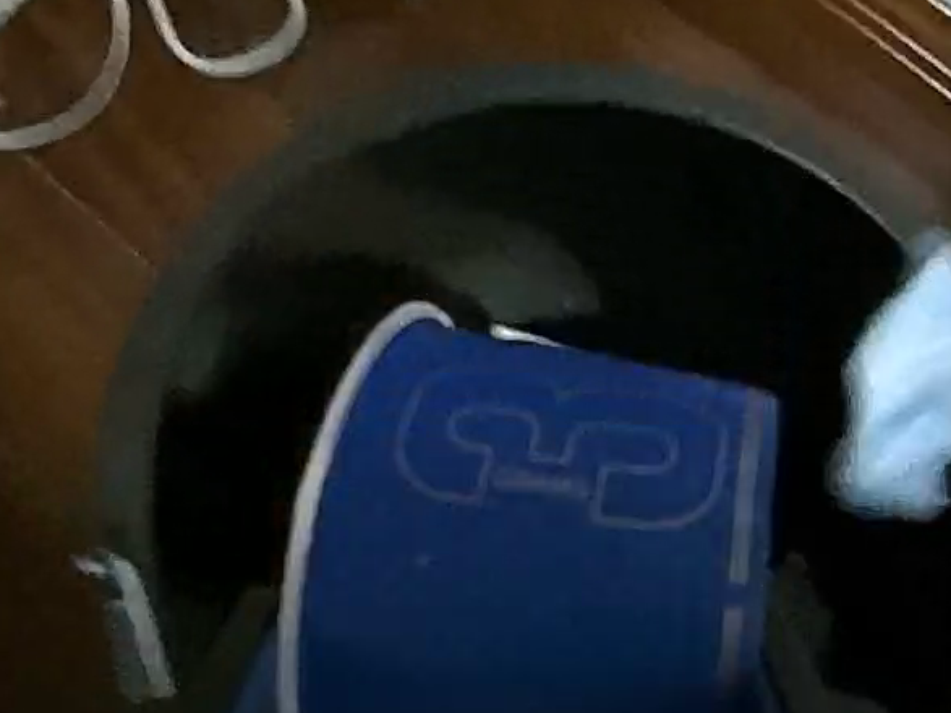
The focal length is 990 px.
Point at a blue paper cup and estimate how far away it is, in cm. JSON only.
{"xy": [533, 542], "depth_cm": 10.5}
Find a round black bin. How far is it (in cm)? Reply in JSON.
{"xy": [624, 213], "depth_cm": 31.7}
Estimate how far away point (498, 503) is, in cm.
10.7
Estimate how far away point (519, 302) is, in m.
0.36
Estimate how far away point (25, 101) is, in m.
0.51
